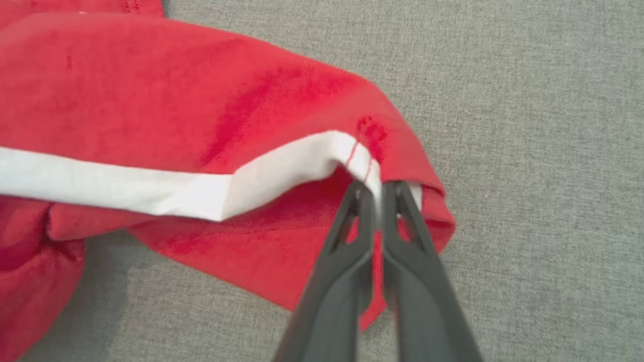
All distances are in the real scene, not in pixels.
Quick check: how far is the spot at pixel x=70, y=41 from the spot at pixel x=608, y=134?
0.205m
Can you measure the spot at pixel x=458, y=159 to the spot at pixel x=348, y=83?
0.053m
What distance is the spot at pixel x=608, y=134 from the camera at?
0.149m
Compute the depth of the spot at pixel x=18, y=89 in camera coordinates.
0.155m
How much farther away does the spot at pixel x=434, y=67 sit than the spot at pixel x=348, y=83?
0.029m
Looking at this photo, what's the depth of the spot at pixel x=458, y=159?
0.160m
